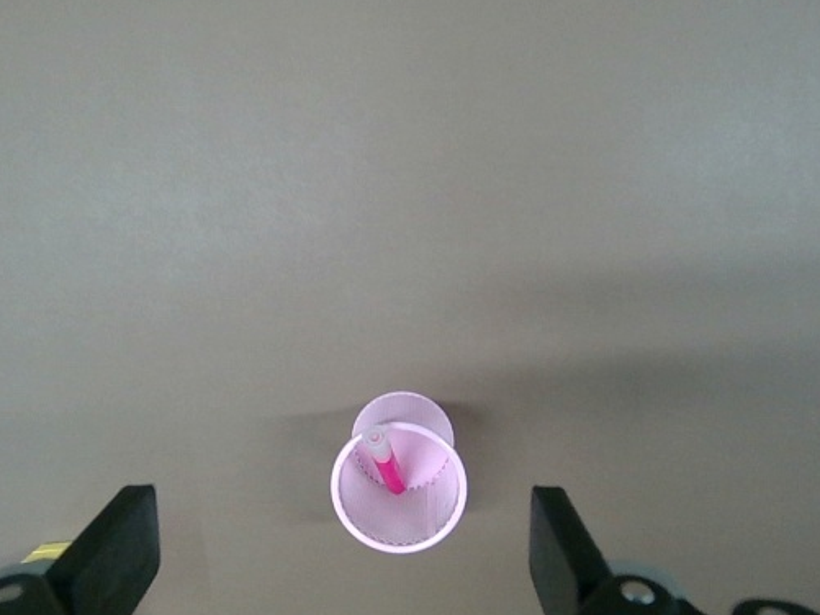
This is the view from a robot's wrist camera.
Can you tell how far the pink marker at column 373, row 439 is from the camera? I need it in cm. 40.9
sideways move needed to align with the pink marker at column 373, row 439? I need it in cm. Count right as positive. 0.3
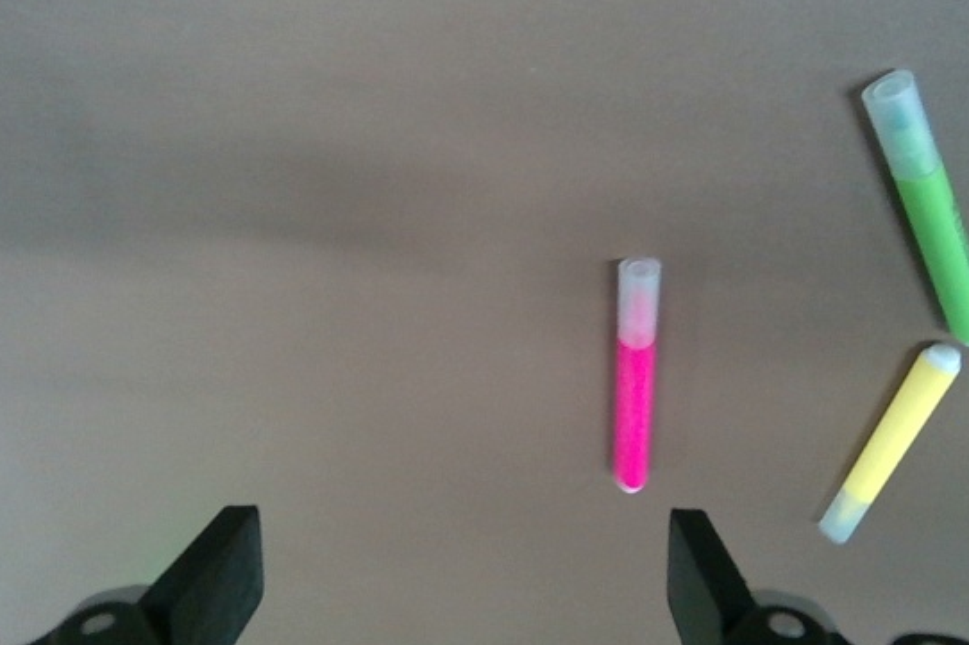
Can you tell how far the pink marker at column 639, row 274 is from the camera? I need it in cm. 26.4
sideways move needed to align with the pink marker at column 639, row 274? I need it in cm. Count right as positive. 6.0
